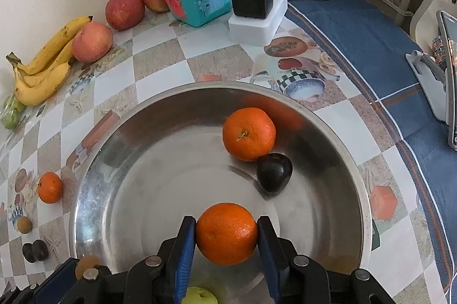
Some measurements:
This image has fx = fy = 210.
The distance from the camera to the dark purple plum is 13.9 centimeters.
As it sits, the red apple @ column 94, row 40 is 5.7 centimeters tall.
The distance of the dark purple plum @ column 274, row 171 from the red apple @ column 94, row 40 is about 31.5 centimeters.
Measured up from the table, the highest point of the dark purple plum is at 2.4 centimeters.
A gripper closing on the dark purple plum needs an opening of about 2.5 centimeters.
